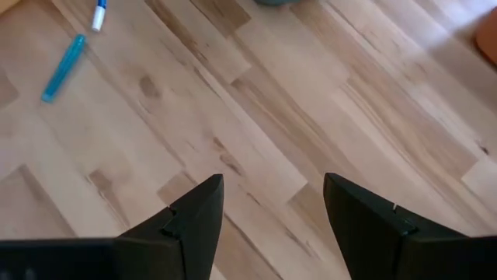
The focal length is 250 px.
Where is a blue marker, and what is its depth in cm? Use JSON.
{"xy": [73, 53], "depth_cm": 29.3}
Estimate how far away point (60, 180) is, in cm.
27.1
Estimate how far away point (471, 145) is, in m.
0.291
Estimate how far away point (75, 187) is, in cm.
27.0
